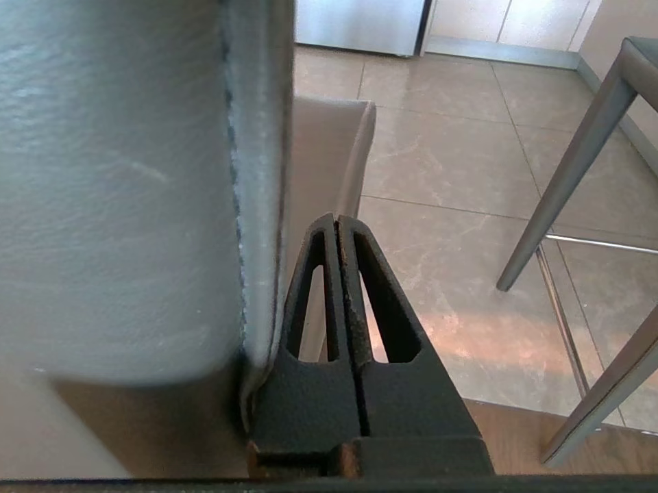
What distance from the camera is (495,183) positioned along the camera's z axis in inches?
57.97

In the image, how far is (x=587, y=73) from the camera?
6.995ft

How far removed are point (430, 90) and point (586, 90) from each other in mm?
766

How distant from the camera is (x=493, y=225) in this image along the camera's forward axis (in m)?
1.304

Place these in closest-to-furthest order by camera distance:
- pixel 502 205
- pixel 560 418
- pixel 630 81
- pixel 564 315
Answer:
pixel 630 81, pixel 560 418, pixel 564 315, pixel 502 205

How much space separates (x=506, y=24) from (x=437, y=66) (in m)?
0.346

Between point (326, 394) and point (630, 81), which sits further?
point (630, 81)

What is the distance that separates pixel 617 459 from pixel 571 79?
1.946 meters

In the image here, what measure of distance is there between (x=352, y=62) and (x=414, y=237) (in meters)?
1.242

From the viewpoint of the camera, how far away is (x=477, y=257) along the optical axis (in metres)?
1.201

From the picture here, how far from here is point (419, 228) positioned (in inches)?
49.80

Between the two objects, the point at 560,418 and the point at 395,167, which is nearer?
the point at 560,418

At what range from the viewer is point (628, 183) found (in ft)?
5.120

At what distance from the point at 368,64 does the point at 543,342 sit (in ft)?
5.198

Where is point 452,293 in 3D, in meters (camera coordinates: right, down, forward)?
(0.299, 0.115, 1.093)

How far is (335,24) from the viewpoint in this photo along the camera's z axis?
211.5 centimetres

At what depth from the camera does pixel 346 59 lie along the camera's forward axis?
214.7 centimetres

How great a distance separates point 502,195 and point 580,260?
0.306 metres

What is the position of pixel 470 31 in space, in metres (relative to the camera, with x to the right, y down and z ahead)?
(0.675, -1.025, 2.145)

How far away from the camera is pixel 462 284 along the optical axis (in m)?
1.117

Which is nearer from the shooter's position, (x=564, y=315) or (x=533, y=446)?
(x=533, y=446)

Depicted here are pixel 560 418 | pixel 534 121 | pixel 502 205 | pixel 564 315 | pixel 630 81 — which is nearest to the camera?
pixel 630 81

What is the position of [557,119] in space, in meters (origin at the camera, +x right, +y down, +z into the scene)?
(0.944, -0.525, 1.876)
